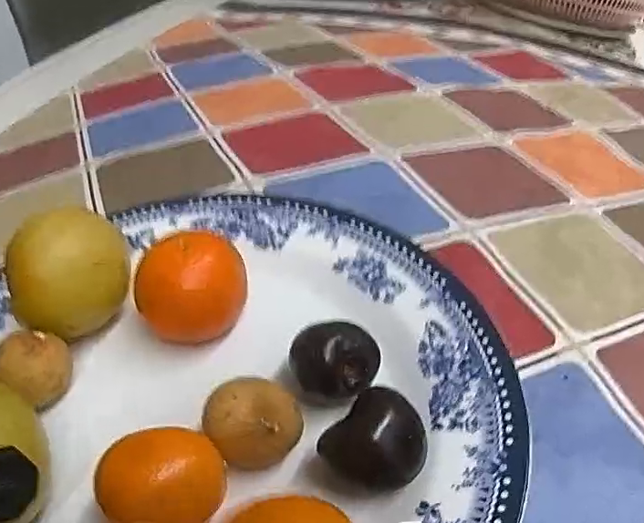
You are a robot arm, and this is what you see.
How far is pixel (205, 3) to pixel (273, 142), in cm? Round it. 43 centimeters
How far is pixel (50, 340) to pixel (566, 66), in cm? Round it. 46 centimeters
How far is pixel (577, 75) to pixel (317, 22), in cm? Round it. 25 centimeters
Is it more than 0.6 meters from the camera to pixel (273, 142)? no
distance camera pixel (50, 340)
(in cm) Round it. 17 centimeters
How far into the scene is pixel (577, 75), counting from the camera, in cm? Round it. 43 centimeters
